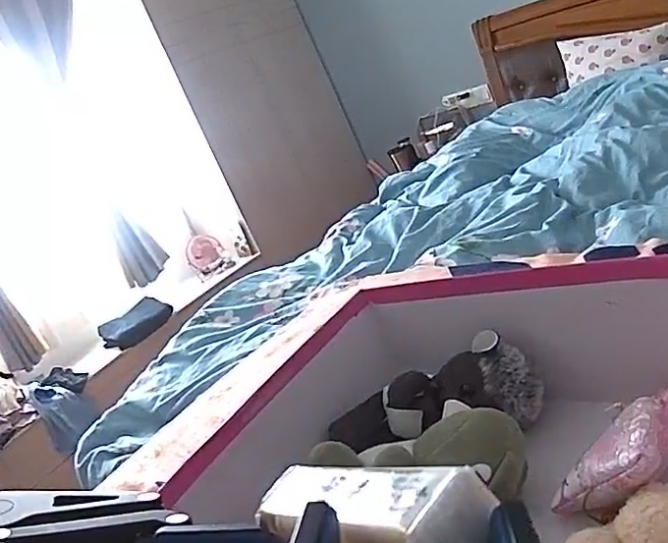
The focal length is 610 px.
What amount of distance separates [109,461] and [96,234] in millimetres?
1764

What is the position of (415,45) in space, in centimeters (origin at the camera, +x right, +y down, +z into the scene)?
(35.8, -109.6, 275.6)

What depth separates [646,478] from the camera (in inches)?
9.47

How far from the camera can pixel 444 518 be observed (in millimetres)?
108

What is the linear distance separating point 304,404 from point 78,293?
240.3 cm

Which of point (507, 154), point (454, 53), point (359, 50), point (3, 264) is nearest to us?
point (507, 154)

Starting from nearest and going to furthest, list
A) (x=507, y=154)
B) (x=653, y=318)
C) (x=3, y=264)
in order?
(x=653, y=318), (x=507, y=154), (x=3, y=264)

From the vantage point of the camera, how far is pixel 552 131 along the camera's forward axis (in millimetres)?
1772

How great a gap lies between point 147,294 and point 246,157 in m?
0.784

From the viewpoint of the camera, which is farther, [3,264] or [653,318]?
[3,264]

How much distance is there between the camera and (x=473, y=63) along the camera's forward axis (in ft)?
8.424

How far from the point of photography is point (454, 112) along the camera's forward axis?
271.8 cm

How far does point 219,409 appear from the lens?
64.9cm

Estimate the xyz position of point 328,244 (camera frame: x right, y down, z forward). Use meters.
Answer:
(-0.015, -0.073, 1.593)

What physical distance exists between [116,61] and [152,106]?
302 mm

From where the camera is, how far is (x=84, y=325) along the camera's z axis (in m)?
2.529

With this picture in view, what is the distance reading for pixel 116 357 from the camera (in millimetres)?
2307

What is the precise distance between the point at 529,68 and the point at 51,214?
209.4cm

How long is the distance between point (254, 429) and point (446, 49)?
2.589m

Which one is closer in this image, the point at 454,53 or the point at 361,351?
the point at 361,351

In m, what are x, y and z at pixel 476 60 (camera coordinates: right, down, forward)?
(0.606, -0.962, 2.547)

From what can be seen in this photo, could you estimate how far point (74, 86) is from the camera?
2544 millimetres
